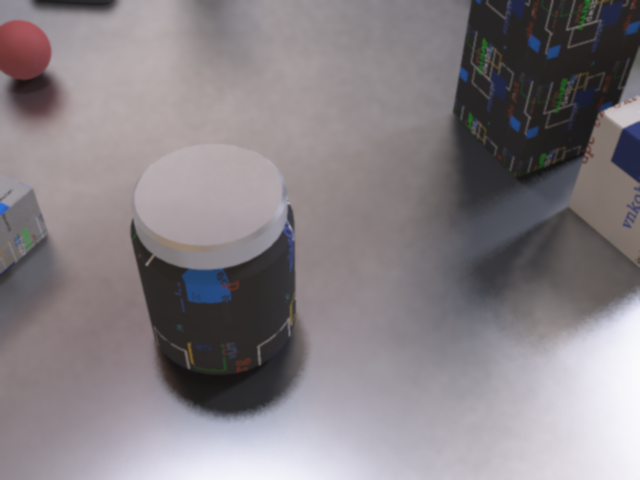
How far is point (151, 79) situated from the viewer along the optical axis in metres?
0.57

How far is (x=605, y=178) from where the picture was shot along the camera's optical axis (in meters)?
0.45

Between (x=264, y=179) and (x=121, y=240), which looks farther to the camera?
(x=121, y=240)

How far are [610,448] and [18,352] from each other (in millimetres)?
295

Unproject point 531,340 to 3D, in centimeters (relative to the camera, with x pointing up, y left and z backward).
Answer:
(-5.2, -11.0, -41.7)

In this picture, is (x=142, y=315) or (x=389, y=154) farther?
(x=389, y=154)

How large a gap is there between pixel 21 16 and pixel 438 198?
36.5 cm

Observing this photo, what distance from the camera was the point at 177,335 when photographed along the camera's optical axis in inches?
14.81

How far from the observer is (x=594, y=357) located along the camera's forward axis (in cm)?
41.0

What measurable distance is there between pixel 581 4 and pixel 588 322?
16.8 centimetres

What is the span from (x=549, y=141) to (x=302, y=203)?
157mm

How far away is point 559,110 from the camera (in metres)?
0.47

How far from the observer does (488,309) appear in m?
0.43

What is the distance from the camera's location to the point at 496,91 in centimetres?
49.0

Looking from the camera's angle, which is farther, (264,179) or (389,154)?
(389,154)

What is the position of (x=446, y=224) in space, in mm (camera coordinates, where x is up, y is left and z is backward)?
(9, -75, -474)

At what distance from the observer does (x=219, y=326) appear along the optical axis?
0.36 metres

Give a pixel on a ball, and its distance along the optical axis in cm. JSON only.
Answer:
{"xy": [23, 49], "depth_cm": 53.9}
